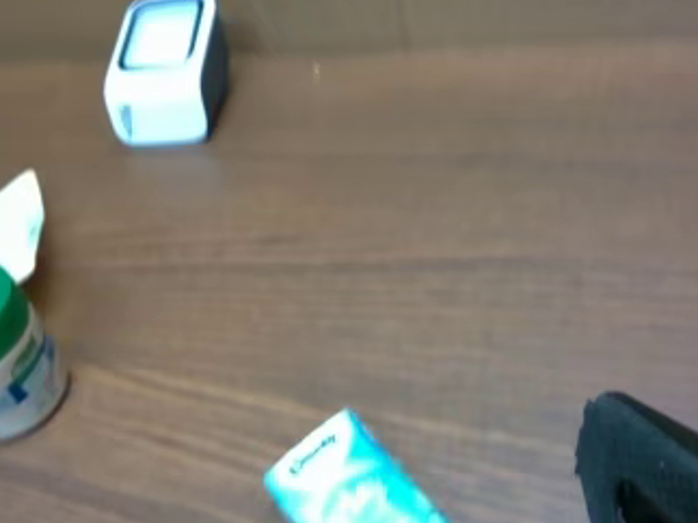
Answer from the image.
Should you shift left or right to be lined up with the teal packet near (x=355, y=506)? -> right
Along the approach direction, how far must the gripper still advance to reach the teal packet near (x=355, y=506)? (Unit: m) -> 0.137
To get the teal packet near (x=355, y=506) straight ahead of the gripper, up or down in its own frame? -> down
